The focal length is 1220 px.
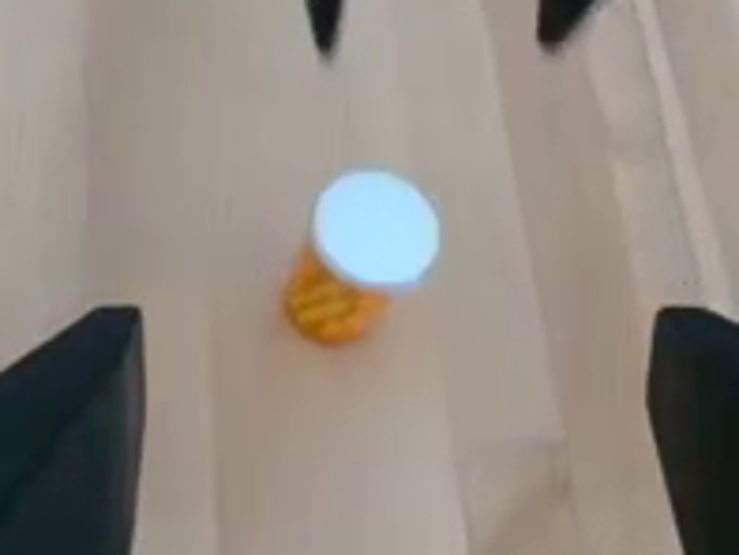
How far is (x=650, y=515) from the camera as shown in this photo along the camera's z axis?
49.5 cm

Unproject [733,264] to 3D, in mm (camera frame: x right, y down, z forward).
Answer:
(161, -7, 563)

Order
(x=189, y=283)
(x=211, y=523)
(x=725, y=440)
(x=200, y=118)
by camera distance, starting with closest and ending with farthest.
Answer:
1. (x=725, y=440)
2. (x=211, y=523)
3. (x=189, y=283)
4. (x=200, y=118)

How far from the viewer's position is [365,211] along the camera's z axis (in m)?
0.44

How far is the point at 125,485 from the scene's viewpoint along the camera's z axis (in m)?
0.10

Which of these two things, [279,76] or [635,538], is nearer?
[635,538]

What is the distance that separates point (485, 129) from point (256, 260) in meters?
0.13

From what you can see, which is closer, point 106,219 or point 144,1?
point 106,219

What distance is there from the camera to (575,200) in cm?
55.3

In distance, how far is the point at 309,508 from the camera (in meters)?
0.45

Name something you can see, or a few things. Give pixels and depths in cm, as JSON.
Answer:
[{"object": "orange bottle", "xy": [346, 264], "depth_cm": 42.6}]

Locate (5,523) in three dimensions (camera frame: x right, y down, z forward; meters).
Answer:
(-0.022, 0.014, 0.072)

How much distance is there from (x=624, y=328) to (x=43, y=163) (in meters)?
0.25

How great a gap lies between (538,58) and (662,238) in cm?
10.3

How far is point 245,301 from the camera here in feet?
1.58

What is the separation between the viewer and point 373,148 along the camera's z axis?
0.53 metres

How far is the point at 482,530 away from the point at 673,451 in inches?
14.74

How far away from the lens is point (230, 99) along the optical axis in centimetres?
52.0
